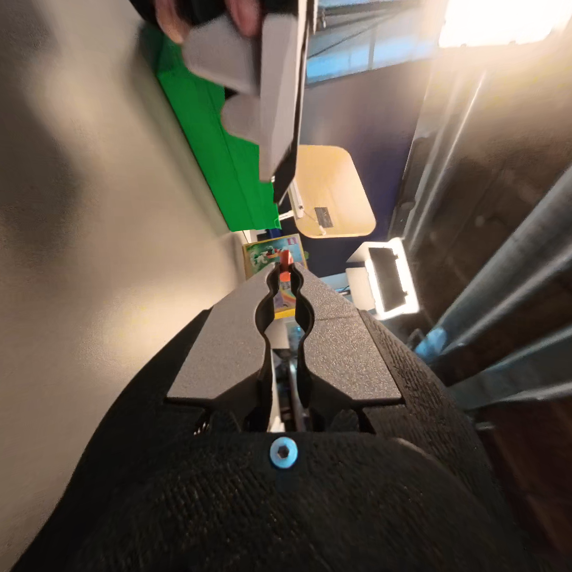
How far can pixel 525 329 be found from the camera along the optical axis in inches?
107.84

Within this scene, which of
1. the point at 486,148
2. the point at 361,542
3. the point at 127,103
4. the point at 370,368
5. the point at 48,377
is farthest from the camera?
the point at 486,148

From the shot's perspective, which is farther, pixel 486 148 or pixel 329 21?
pixel 486 148

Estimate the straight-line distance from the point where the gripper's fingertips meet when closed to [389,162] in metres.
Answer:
1.879

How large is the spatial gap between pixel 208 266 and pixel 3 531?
0.846 feet

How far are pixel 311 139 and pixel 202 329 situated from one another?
169.0 centimetres

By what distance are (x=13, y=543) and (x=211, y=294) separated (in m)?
0.236

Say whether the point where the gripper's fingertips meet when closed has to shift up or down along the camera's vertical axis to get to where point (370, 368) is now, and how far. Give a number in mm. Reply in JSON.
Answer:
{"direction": "down", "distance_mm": 38}

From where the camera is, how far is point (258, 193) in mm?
410

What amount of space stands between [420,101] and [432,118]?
167.2cm

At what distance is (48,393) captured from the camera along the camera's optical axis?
3.59 inches

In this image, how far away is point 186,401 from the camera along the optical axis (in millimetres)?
64

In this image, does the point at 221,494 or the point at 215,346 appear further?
the point at 215,346

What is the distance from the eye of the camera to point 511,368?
7.806 ft

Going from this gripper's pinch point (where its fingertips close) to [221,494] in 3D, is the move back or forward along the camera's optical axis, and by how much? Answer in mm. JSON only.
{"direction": "back", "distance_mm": 109}

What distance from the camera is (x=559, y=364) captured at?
76.20 inches

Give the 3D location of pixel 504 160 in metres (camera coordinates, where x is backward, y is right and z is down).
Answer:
(-2.340, 2.128, -1.228)

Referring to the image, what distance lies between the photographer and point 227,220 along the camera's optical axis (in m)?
0.461

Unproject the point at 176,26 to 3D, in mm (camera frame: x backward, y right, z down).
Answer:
(-141, -64, -152)

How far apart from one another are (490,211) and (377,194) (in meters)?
1.732

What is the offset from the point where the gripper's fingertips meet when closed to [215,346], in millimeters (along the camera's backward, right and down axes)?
(73, -23, 34)

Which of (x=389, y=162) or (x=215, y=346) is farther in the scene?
(x=389, y=162)

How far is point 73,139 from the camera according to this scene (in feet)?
0.429

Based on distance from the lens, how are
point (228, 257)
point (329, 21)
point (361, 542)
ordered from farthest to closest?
point (329, 21) → point (228, 257) → point (361, 542)

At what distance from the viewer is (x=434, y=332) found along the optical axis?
345.2cm

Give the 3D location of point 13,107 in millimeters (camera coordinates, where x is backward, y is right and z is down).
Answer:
(-102, -115, -76)

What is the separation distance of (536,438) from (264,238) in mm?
3786
